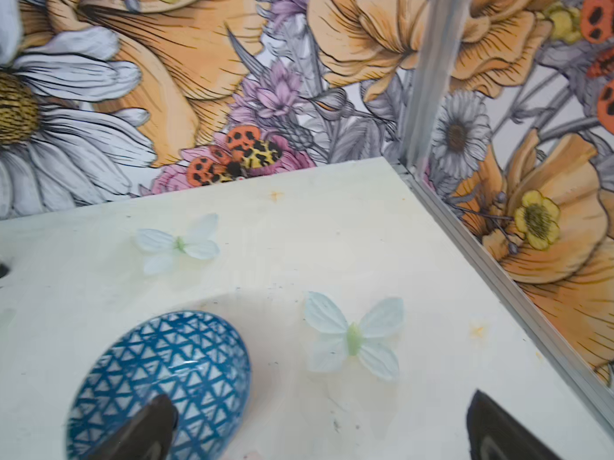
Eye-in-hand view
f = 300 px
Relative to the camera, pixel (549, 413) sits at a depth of 232 millimetres.
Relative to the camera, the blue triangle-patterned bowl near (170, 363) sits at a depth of 255 millimetres.
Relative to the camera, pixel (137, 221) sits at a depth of 415 millimetres.
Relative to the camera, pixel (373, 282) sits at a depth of 330 millimetres.
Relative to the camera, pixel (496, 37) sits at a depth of 354 millimetres.
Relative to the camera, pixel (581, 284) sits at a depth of 300 millimetres.
